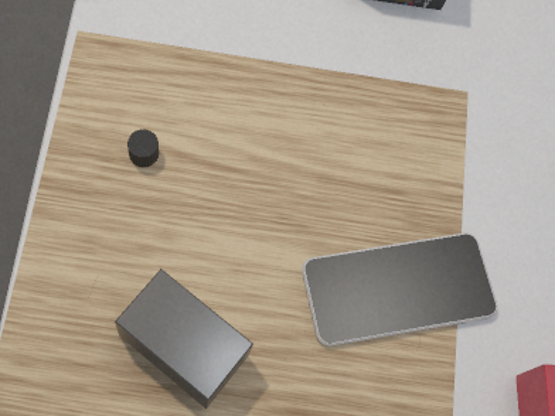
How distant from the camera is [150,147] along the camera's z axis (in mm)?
707

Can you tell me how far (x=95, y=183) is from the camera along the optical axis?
0.716 meters

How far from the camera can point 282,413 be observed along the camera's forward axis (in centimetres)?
67.0

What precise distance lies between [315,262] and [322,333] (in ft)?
0.189

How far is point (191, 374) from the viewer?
0.619m

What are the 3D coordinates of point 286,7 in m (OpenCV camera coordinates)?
(0.009, -0.186, 0.793)

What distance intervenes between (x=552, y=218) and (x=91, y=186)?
15.50 inches

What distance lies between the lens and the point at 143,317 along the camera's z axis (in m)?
0.628

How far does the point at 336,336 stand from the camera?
687mm

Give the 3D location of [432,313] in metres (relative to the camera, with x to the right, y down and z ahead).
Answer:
(0.124, 0.084, 0.701)

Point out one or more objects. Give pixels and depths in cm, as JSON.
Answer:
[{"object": "phone", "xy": [398, 289], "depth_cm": 70.5}, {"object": "block", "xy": [183, 337], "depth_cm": 62.7}]

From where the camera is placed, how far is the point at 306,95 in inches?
30.08

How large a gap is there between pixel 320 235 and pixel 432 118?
152mm

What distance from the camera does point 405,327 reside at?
27.37 inches
